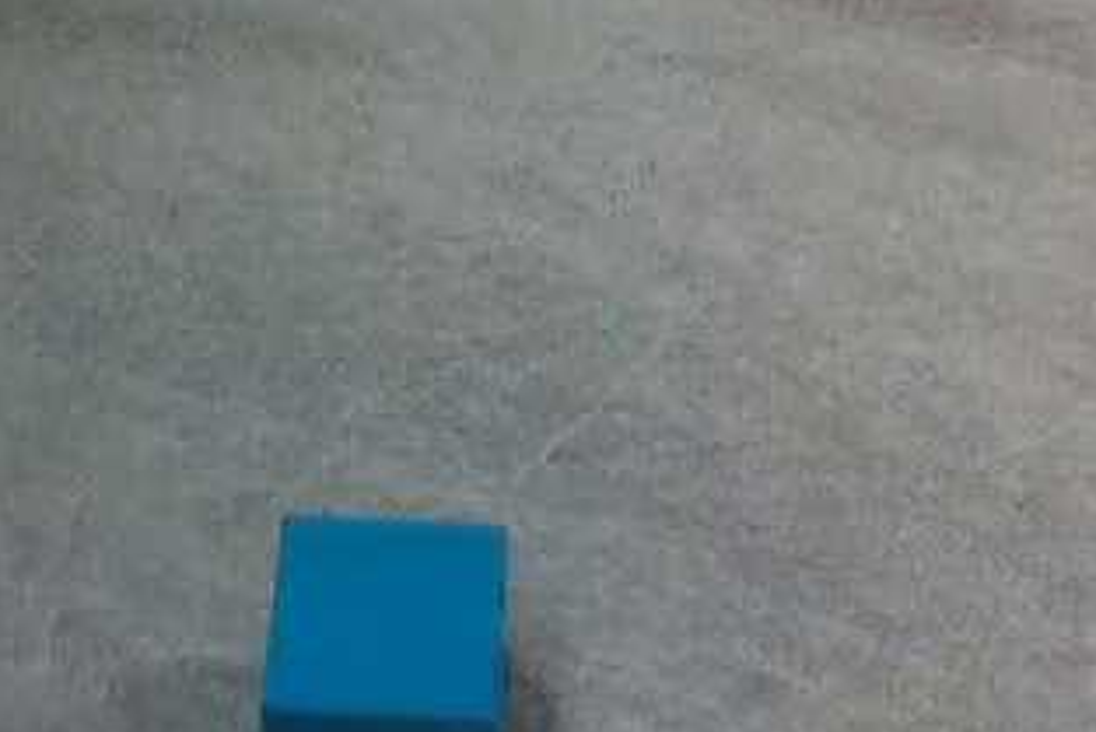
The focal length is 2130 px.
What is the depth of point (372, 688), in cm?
35.5
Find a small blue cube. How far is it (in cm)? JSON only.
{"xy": [386, 660], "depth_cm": 35.9}
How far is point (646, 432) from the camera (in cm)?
42.2
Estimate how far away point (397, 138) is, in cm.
48.4
